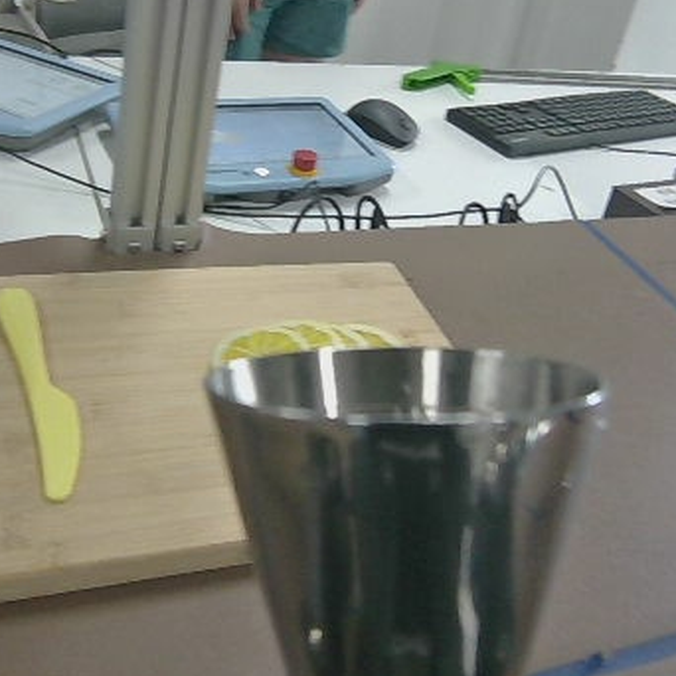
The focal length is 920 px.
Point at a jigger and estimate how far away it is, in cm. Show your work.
Position in the image: (427, 578)
Opposite edges: (244, 516), (564, 516)
Span in pixels = 564 - 244 = 320 px
Real span ≈ 7.6 cm
Distance = focal length × real span / span in pixels = 920 × 7.6 / 320 = 21.9 cm
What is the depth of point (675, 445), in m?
0.573
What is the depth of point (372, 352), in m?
0.269
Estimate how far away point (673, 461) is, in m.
0.559
